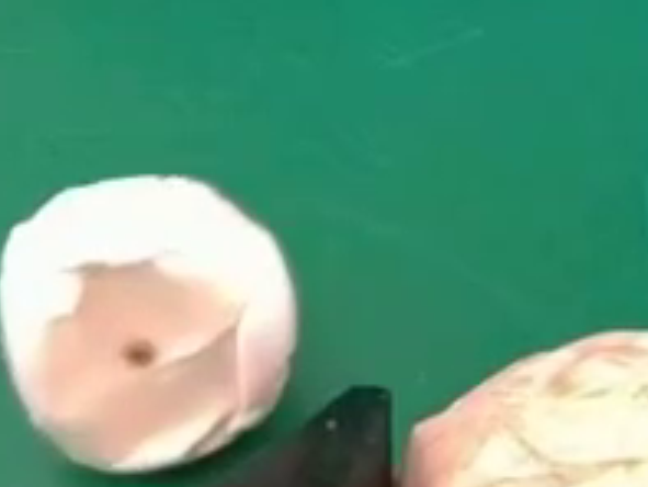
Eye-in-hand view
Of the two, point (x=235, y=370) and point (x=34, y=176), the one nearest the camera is point (x=235, y=370).
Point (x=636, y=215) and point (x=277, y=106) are 62 mm apart.
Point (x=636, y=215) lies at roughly 161 mm from the camera.
